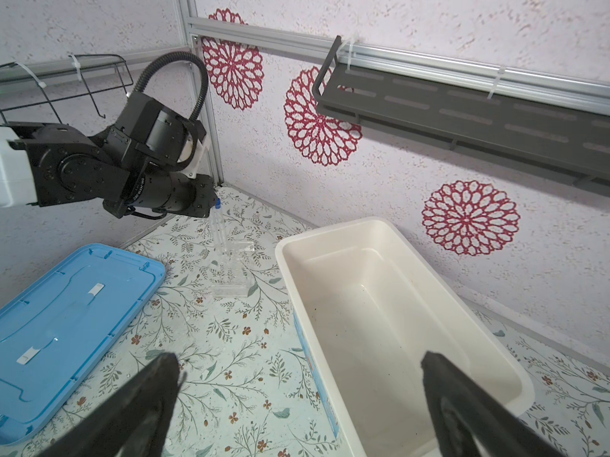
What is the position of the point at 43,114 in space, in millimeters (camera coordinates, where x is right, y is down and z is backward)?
(-501, -204, -476)

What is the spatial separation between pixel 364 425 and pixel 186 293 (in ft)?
1.375

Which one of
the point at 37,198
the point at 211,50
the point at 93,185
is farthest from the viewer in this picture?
the point at 211,50

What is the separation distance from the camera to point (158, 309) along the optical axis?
1.753 feet

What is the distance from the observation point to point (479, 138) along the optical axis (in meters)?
0.355

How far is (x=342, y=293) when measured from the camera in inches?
22.96

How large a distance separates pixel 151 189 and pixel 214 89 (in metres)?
0.530

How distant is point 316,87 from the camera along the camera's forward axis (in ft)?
1.421

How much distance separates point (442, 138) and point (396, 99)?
97mm

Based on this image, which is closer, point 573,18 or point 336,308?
point 573,18

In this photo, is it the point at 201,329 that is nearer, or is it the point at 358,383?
the point at 358,383

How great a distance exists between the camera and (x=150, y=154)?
0.300 meters

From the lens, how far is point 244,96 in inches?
26.78

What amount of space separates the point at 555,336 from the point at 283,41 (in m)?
0.808

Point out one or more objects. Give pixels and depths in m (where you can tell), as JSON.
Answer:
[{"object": "tube", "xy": [221, 233], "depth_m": 0.695}, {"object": "transparent rack", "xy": [228, 277]}, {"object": "smooth white tub", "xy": [333, 229], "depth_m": 0.477}]

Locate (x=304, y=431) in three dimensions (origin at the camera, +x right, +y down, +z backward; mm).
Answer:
(-1, 296, -405)

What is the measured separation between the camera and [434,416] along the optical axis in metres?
0.090

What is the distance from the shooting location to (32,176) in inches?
8.70
